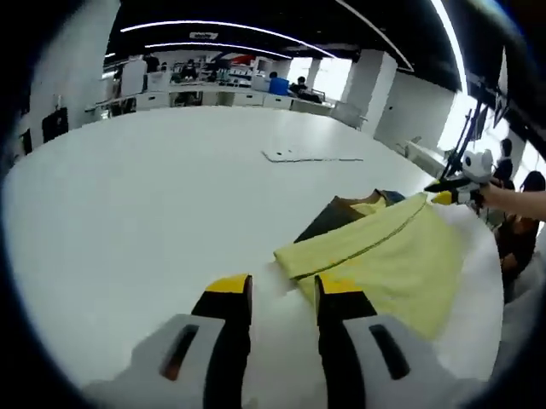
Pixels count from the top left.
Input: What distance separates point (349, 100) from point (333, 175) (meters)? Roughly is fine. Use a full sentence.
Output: distance from point (349, 100) to point (333, 175) is roughly 4.43 meters
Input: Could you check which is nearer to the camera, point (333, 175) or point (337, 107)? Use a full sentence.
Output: Of point (333, 175) and point (337, 107), the one in front from the camera's view is point (333, 175).
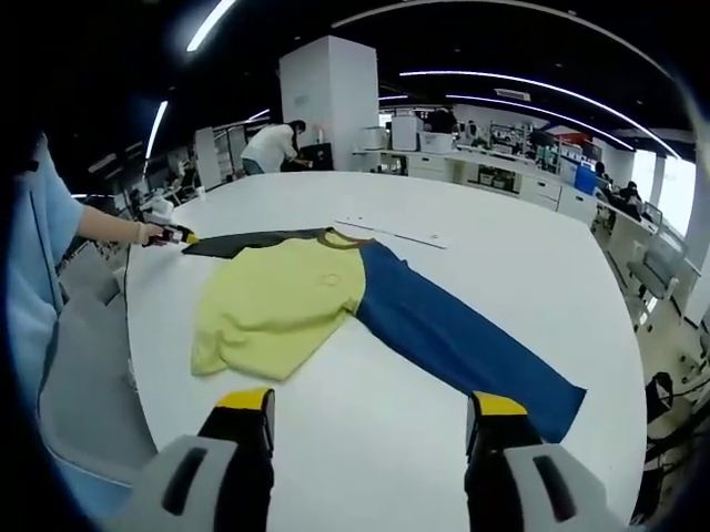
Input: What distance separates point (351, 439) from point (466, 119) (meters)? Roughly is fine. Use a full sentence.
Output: distance from point (351, 439) to point (466, 119) is roughly 7.16 meters
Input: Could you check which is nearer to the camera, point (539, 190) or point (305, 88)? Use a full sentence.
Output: Of point (539, 190) and point (305, 88), the one in front from the camera's view is point (539, 190).
